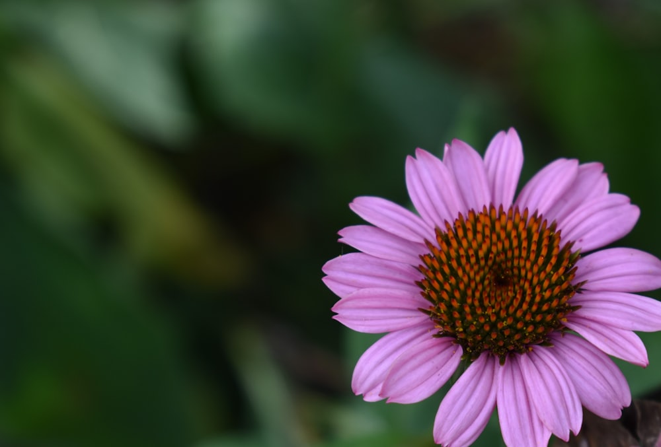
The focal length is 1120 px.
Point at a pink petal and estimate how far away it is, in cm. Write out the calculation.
Position in the image: (367, 274)
Opposite edges: (321, 269), (420, 275)
Size in pixels = sqrt((420 - 321)^2 + (275 - 269)^2) = 99 px
Physical size ≈ 2.0 cm
Distance from the camera = focal length * physical size / size in pixels = 1120 * 2.0 / 99 = 22.6 cm
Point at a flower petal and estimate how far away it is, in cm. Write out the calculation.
Position in the image: (380, 310)
Opposite edges: (334, 311), (428, 306)
Size in pixels = sqrt((428 - 334)^2 + (311 - 306)^2) = 94 px
Physical size ≈ 1.9 cm
Distance from the camera = focal length * physical size / size in pixels = 1120 * 1.9 / 94 = 22.6 cm
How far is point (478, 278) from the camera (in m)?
0.24
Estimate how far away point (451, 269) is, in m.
0.24
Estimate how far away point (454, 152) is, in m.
0.24
